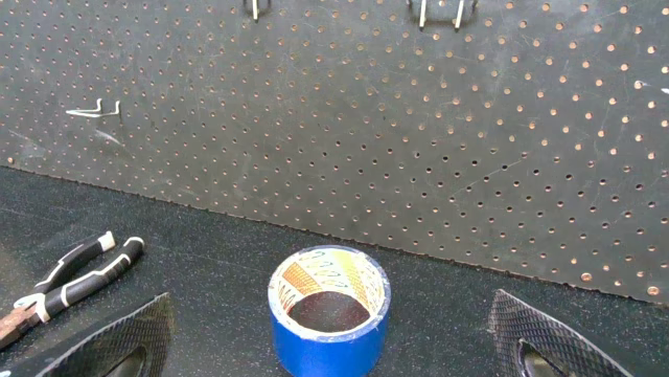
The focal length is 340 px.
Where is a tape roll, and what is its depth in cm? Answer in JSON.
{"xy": [321, 270], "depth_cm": 27.4}
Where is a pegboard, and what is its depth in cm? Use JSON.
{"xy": [461, 146], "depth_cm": 31.2}
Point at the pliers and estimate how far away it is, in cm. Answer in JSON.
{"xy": [56, 293], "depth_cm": 27.7}
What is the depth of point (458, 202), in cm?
33.0
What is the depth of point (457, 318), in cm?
28.9
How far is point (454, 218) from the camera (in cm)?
33.6
